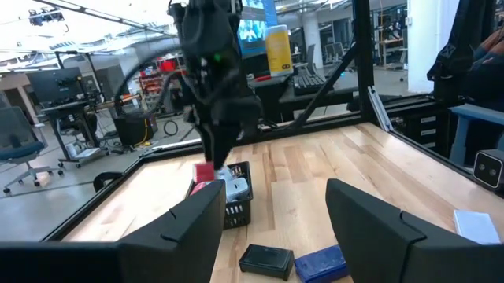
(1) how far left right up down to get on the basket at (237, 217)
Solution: left 3.7 cm; down 18.4 cm
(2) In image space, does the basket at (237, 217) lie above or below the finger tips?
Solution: below
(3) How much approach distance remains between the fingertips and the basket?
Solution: 23.3 cm
